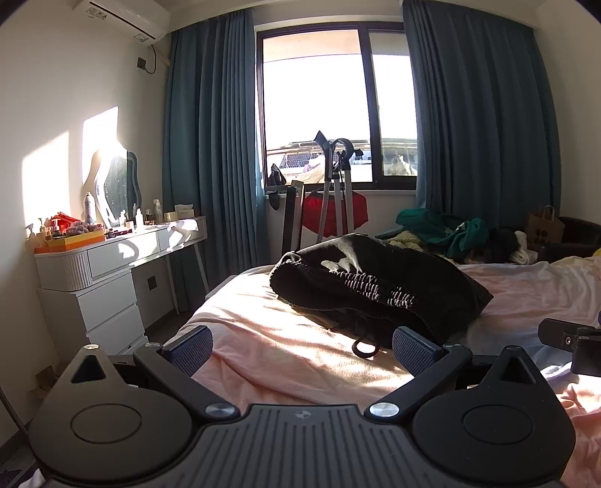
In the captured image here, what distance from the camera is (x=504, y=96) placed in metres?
1.381

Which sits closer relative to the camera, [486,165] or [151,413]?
[151,413]

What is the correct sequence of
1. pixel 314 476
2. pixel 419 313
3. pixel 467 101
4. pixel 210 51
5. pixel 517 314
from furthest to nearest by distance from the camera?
pixel 210 51, pixel 467 101, pixel 517 314, pixel 419 313, pixel 314 476

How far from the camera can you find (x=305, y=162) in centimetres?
205.1

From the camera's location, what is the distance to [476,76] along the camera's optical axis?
4.573ft

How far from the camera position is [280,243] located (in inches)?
80.27

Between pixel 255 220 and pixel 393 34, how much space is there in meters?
1.884

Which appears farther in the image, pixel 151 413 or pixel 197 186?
pixel 197 186

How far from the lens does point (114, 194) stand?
4.654 feet

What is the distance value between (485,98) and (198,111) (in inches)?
84.91

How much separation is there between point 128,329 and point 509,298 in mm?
1467

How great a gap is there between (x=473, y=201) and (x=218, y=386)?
6.241ft

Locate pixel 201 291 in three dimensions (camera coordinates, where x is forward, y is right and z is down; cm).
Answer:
(206.3, -79.6, 23.5)

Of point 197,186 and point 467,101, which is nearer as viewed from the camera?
point 467,101

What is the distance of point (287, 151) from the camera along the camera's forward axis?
206.3cm

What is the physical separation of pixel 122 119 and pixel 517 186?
2.806 metres

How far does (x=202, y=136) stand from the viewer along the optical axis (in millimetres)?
1846

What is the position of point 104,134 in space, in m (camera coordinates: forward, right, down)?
(1.282, -1.249, -0.793)

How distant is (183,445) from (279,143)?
224.0cm

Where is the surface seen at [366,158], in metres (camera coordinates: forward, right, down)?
(1.922, 0.456, -0.753)

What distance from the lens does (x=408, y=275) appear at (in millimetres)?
461

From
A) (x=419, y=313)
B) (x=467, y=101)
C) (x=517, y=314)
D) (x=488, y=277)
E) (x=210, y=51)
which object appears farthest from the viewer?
(x=210, y=51)

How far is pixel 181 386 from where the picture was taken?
69 millimetres
